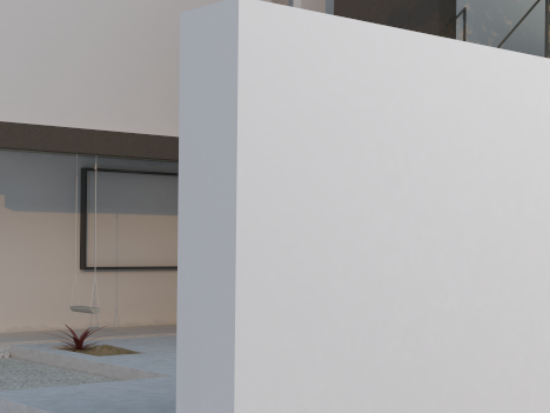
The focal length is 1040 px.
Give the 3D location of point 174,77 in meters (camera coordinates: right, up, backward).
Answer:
(-1.36, 1.74, -14.04)

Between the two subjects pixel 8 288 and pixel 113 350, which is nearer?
pixel 113 350

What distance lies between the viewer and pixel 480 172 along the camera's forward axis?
244 inches

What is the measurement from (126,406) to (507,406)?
2387 millimetres

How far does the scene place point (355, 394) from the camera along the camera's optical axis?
18.0 ft

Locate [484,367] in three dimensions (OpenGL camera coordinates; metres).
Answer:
(1.25, -0.96, -6.20)

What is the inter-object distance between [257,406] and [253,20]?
74.0 inches

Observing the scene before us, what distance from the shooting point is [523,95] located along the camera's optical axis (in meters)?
6.48

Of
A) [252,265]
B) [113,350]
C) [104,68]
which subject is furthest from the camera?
[104,68]

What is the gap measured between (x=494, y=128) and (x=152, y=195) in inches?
316

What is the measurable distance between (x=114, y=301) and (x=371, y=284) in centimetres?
822

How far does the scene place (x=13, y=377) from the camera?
8.77 metres

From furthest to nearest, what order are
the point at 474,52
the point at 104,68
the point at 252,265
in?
1. the point at 104,68
2. the point at 474,52
3. the point at 252,265

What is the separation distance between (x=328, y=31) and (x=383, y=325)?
160 cm

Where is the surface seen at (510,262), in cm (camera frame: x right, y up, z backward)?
(144, -35, -637)

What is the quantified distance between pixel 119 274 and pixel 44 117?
225 centimetres

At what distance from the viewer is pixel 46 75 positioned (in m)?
12.8

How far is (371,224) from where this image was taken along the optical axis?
5.59 metres

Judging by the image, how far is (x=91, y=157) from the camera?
13.2 meters

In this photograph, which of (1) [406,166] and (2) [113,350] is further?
(2) [113,350]

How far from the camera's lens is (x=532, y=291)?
21.4ft

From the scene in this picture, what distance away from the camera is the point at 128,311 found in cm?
1348

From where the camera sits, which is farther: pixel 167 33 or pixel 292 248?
pixel 167 33
